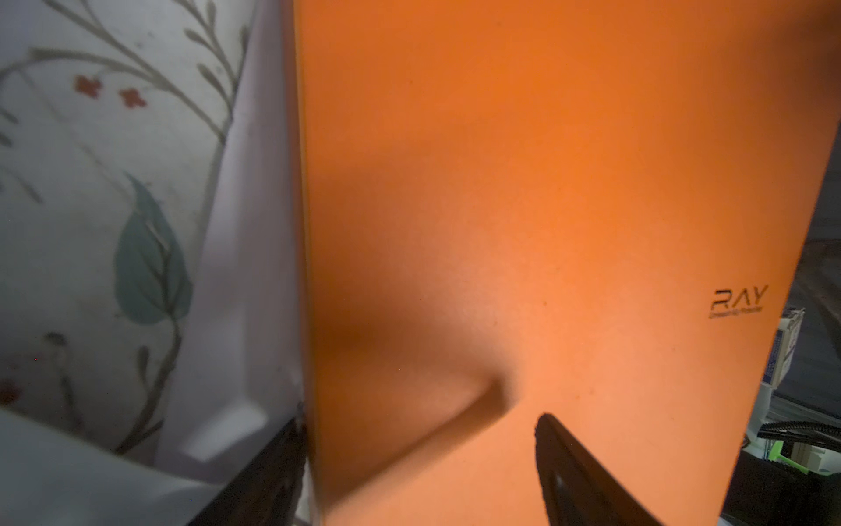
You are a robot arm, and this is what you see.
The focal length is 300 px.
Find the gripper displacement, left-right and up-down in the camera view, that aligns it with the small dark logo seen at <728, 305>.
138 millimeters right and 13 millimeters up
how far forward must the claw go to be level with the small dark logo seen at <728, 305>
about 46 millimeters
